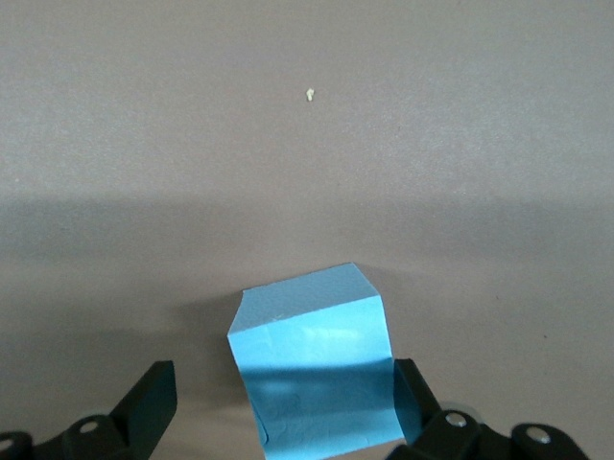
The blue block is to the right of the end effector, true? -> Yes
What's the image-vertical offset of the blue block from the gripper's line in the wrist camera? -> Up by 0.024 m
